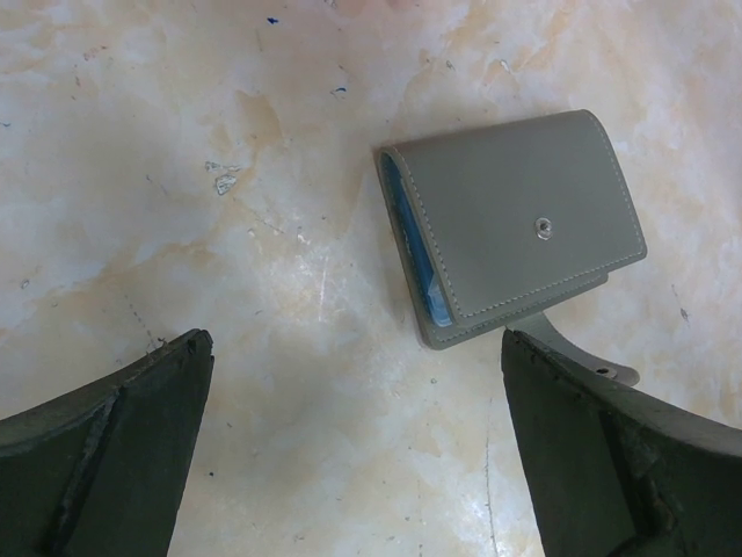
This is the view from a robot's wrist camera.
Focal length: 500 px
Query: fingers to the card holder at pixel (515, 225) how far
Result: about 0.084 metres
